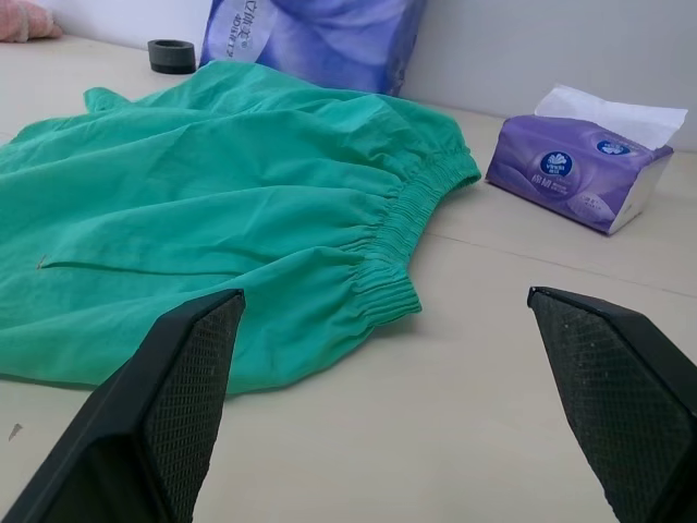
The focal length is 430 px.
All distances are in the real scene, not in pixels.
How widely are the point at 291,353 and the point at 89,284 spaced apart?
0.110 metres

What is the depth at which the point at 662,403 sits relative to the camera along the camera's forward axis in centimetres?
6.1

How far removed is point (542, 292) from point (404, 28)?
472 mm

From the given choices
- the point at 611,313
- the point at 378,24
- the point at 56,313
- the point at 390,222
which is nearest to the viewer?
the point at 611,313

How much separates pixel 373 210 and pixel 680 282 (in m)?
0.229

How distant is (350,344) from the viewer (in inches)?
8.23

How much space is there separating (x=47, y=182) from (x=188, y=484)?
25.9 centimetres

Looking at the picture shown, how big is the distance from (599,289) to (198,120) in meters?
0.326

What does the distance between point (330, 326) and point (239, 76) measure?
33.8cm

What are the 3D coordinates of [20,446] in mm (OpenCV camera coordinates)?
(-112, 64, 147)

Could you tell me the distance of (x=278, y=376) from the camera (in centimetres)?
18.6

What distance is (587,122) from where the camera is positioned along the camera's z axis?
1.215 feet

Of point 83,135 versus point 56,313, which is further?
point 83,135

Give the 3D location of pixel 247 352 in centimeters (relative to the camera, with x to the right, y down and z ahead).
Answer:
(-4.2, 4.0, 19.0)

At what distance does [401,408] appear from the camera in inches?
7.00

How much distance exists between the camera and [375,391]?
184 mm

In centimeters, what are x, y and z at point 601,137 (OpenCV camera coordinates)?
(21.5, -10.3, 35.3)

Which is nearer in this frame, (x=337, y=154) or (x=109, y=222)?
(x=109, y=222)

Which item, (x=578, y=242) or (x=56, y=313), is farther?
(x=578, y=242)

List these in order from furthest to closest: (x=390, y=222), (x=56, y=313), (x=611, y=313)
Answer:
(x=390, y=222) > (x=56, y=313) > (x=611, y=313)

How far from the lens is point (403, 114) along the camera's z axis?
1.208ft

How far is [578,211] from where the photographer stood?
358 millimetres

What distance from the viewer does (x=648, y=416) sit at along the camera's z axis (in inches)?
2.50
